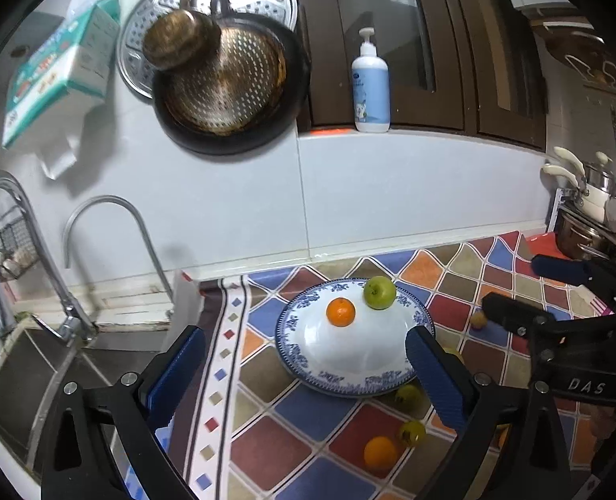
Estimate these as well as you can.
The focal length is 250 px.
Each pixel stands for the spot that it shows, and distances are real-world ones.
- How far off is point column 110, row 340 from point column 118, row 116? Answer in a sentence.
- The 3D distance between point column 118, row 116 and point column 110, row 340 comes to 41.0 centimeters.
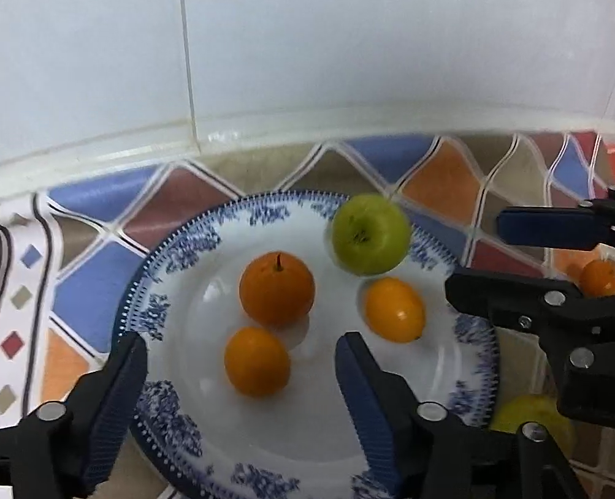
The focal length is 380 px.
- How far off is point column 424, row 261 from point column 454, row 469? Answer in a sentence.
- The 3D distance between point column 454, row 469 and point column 424, row 261 comes to 19.1 centimeters.
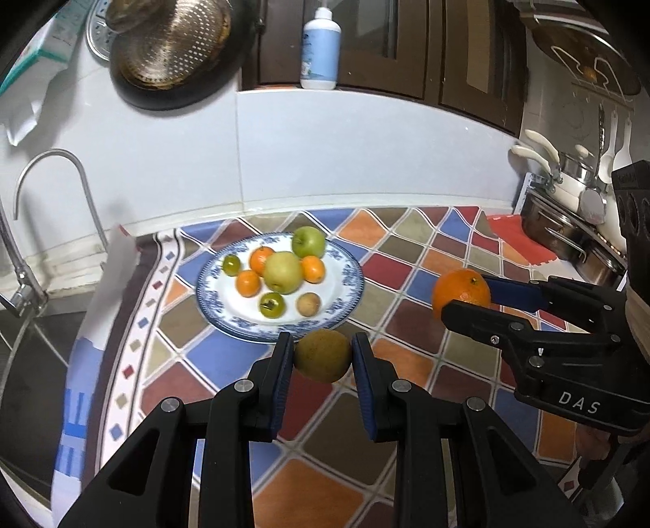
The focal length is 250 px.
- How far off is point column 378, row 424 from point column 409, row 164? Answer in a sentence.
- The 3D distance between point column 409, row 164 and point column 378, row 424 comes to 46.7 centimeters.
